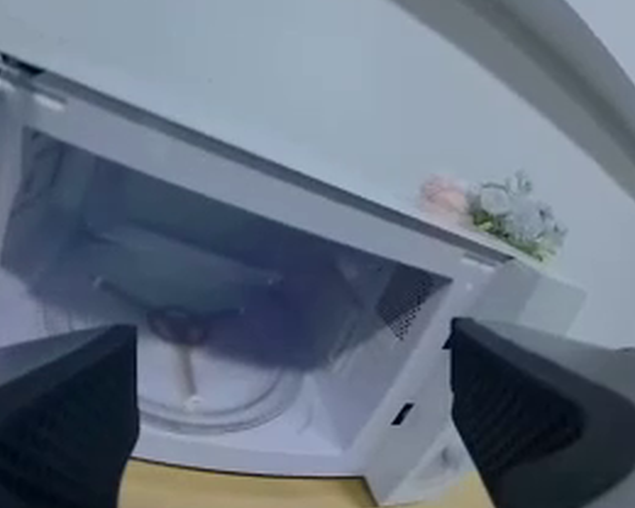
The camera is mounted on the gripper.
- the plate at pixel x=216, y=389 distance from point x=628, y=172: 1.44 metres
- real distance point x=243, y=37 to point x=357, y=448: 0.60 metres
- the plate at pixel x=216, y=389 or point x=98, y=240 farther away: point x=98, y=240
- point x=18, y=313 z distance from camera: 0.25 metres
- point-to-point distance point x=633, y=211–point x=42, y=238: 1.68 metres
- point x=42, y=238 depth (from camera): 0.31 metres
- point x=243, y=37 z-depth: 0.54 metres
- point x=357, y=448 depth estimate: 0.32 metres
